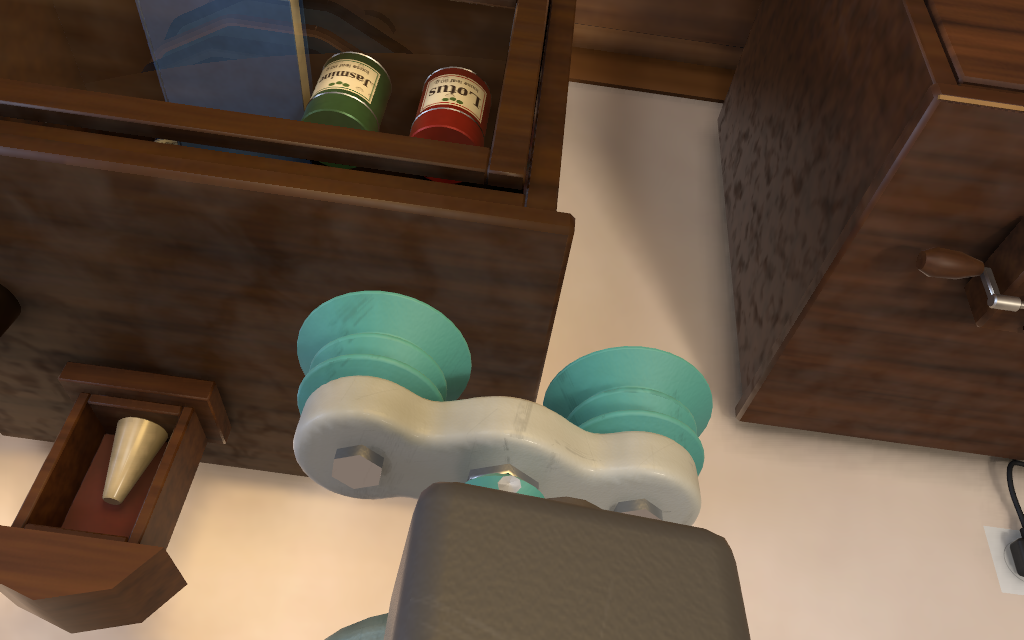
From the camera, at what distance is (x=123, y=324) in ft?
2.11

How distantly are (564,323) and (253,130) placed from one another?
0.58 meters

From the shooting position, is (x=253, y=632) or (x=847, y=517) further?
(x=847, y=517)

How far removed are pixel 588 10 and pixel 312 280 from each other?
0.97 meters

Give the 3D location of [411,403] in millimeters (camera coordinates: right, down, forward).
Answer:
(-17, 14, 132)

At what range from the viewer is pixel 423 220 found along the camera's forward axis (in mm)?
515

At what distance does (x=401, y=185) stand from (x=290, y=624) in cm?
48.7

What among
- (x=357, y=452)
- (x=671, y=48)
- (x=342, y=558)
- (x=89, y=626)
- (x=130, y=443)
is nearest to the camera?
(x=357, y=452)

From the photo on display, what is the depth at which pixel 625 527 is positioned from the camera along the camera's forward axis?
7.6 centimetres

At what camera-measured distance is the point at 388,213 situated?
51.3 cm

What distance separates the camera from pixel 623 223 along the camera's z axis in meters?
1.18

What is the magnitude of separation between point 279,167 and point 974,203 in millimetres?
553

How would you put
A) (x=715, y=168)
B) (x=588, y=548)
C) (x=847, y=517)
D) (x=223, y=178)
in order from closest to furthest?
1. (x=588, y=548)
2. (x=223, y=178)
3. (x=847, y=517)
4. (x=715, y=168)

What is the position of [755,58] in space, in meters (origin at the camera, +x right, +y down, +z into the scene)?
(0.346, -0.371, 1.136)

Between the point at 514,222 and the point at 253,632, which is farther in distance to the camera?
the point at 253,632

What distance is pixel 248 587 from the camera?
80.7cm

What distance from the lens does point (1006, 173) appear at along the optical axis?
0.64m

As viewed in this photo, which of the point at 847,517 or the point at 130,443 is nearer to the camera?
the point at 130,443

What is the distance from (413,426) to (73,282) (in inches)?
22.55

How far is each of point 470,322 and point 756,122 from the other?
2.195 ft

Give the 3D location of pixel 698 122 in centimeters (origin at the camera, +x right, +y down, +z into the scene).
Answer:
(31.2, -33.1, 134.0)

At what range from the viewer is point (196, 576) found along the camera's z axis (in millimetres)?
808

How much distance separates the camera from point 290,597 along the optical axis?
805 millimetres
